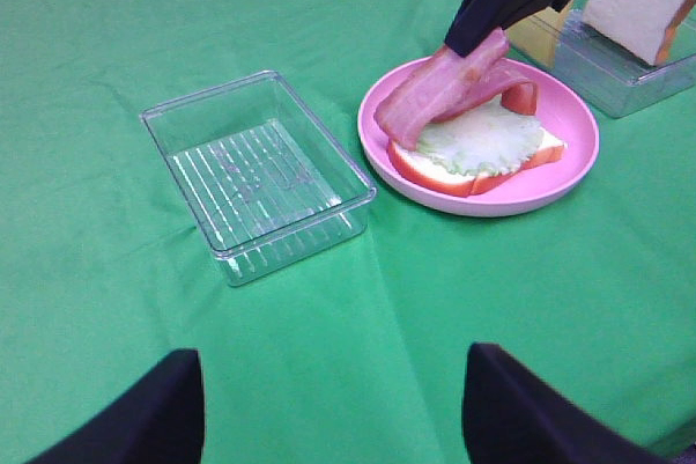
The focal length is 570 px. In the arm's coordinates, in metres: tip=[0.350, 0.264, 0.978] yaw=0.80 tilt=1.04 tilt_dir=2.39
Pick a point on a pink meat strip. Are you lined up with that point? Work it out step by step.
Pink meat strip: at (437, 87)
Going straight down, the gripper lands: below the image
Offset right in the image ≈ 0.088 m
Offset up in the image ≈ 0.337 m
Image right, in the arm's axes = (cos(yaw), sin(yaw)) = (cos(0.80), sin(0.80)) = (0.697, 0.717)
Image up, in the arm's axes = (-sin(yaw), cos(yaw)) = (-0.717, 0.697)
Move = offset right · image right + offset up · image up = 0.088 · (0.697, 0.717) + 0.337 · (-0.717, 0.697) = (-0.180, 0.298) m
Target = tip + move = (0.350, 0.264) + (-0.180, 0.298) = (0.170, 0.562) m
Length of the move = √((-0.180)² + 0.298²) = 0.348 m
Lined up (within 0.02 m)? 0.348 ≥ 0.02, so no
